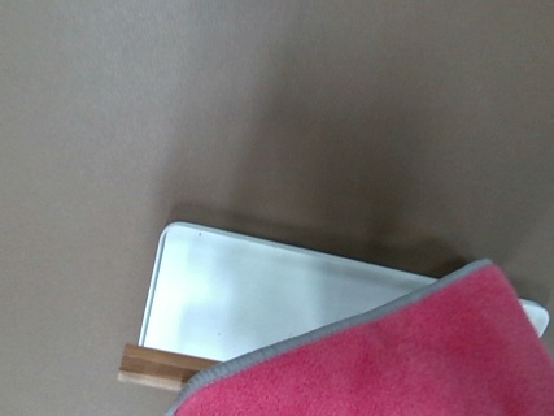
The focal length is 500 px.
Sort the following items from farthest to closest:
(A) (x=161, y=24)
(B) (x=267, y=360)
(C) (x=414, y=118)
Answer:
(C) (x=414, y=118) → (A) (x=161, y=24) → (B) (x=267, y=360)

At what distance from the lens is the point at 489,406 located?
20.7 cm

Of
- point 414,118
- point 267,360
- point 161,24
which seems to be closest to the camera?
point 267,360

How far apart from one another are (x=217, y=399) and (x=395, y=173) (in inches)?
6.35

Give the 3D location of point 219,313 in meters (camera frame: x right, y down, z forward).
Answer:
(-0.034, 0.063, 0.293)

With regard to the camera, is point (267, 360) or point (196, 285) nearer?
point (267, 360)

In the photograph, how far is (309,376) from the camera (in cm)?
19.2

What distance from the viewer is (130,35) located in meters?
0.25

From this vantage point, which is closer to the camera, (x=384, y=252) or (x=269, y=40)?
(x=269, y=40)

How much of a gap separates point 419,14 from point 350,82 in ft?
0.15

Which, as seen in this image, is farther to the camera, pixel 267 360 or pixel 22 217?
pixel 22 217

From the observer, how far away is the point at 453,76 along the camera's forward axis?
0.890ft

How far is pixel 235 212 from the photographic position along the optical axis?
28.0 cm

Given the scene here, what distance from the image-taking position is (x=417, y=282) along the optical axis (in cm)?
29.7

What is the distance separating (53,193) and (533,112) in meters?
0.26

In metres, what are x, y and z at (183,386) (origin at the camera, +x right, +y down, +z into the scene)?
(-0.036, 0.069, 0.188)

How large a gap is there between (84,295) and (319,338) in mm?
153

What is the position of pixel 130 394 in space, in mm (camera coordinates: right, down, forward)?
(-94, 118, 306)

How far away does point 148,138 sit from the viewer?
0.27 metres

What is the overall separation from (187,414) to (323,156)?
0.15 metres

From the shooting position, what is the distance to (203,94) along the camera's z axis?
0.26 m

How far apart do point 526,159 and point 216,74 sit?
0.17 meters

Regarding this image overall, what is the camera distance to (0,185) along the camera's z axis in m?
0.26
